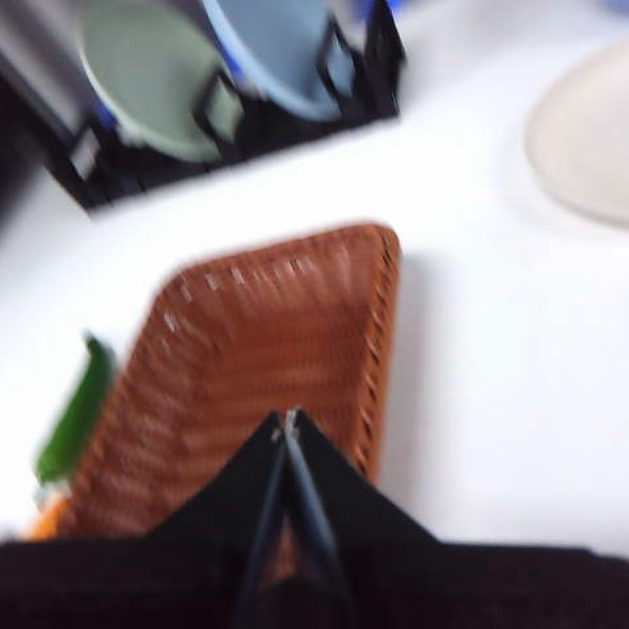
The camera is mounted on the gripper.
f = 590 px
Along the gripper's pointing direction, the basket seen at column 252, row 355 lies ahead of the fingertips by 11.7 in.
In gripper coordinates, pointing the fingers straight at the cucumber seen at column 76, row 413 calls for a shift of 6.6 in to the left and 6.9 in down.
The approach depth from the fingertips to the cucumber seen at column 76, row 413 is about 11.7 in.
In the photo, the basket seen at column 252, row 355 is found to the left of the gripper.
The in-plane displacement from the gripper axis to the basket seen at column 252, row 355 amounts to 1.0 in to the left and 4.9 in down.
